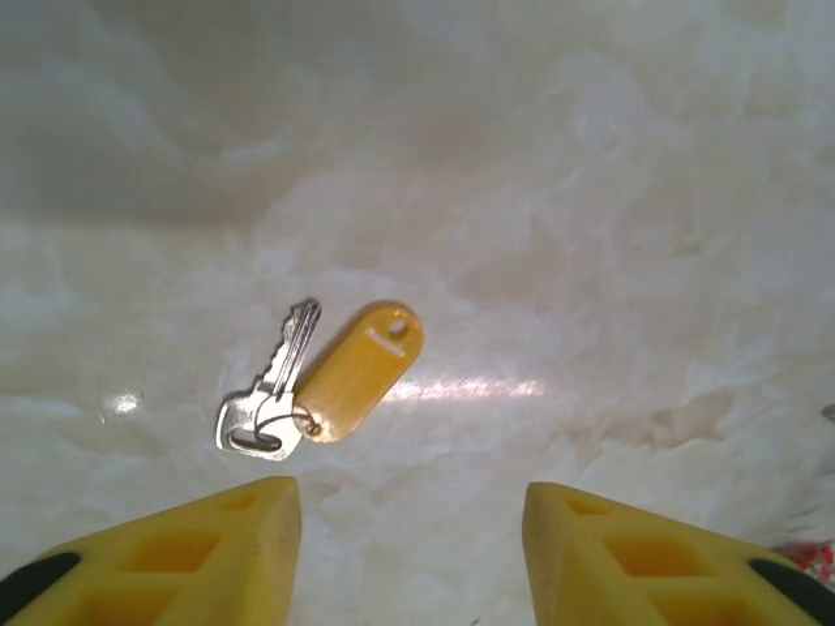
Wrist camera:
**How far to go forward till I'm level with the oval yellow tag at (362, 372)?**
2.4 in

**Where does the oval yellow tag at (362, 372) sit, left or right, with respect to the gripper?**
Left

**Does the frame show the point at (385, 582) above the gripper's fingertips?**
No

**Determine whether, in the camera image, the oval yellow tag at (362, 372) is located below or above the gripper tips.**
Above

